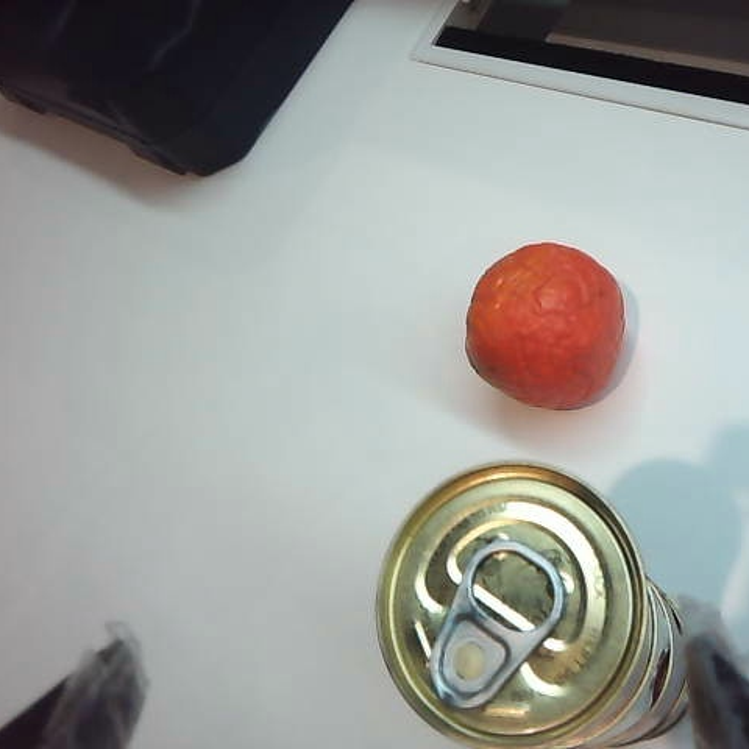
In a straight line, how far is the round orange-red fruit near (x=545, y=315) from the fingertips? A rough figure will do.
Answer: 21 cm
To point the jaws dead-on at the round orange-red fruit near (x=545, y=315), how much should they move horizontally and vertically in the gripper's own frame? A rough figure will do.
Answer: right 3 cm and down 5 cm
